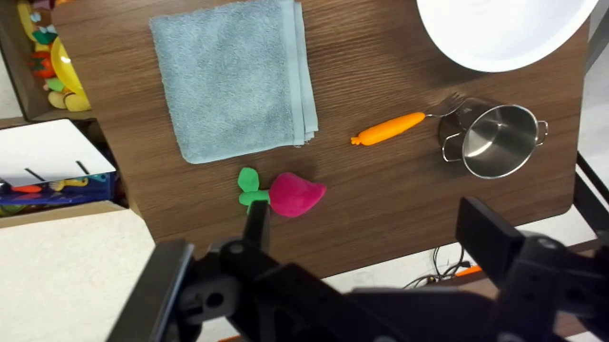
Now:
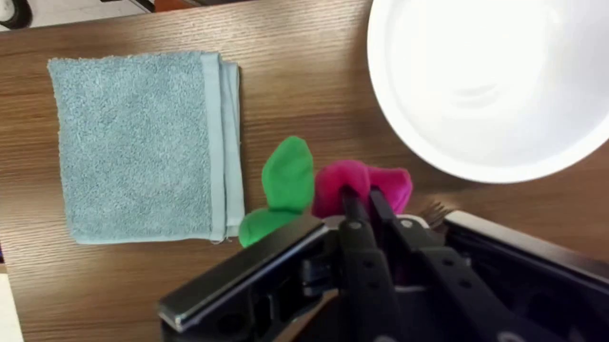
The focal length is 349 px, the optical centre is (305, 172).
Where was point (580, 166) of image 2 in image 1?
[553, 51]
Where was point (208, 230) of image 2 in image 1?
[292, 138]
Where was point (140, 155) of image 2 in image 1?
[234, 88]
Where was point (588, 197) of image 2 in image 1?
[557, 73]
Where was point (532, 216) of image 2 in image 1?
[519, 94]
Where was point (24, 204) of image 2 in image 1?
[140, 141]
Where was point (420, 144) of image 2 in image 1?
[451, 51]
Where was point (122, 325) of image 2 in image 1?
[231, 219]
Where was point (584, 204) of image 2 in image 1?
[554, 79]
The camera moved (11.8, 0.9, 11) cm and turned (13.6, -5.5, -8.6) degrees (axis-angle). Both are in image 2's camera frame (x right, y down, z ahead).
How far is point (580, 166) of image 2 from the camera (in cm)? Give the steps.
Same point in image 1: (553, 51)
Lens distortion: small
Corrected for the turn = (553, 51) rotated by (-13.6, 5.5, 8.6) degrees = (605, 174)
Parallax in x = 605 − 580 = 25 px
Pixels from centre = 605 − 305 = 300 px
Depth = (focal length × move right − pixels from centre × move ahead) / parallax = (349 × 11.8 − 300 × 11) / 25 = (4118.2 − 3300) / 25 = 818.2 / 25 = 32.7 cm
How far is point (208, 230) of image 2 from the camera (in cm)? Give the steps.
Same point in image 1: (292, 138)
Lens distortion: small
Corrected for the turn = (292, 138) rotated by (-13.6, 5.5, 8.6) degrees = (325, 222)
Parallax in x = 325 − 208 = 117 px
Pixels from centre = 325 − 305 = 20 px
Depth = (focal length × move right − pixels from centre × move ahead) / parallax = (349 × 11.8 − 20 × 11) / 117 = (4118.2 − 220) / 117 = 3898.2 / 117 = 33.3 cm
